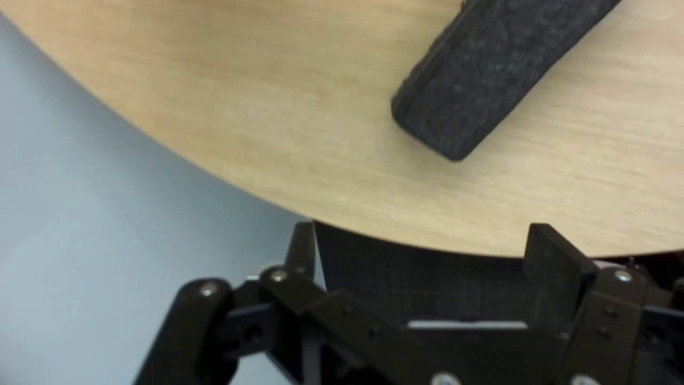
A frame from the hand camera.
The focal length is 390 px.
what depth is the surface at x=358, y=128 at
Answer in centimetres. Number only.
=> 24.8
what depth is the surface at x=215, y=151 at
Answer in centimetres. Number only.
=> 27.7
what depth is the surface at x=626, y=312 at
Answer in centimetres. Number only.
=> 9.1
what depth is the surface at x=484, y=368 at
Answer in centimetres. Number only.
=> 8.3
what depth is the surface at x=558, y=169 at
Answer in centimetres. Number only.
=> 23.5
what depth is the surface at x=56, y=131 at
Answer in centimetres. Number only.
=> 36.7
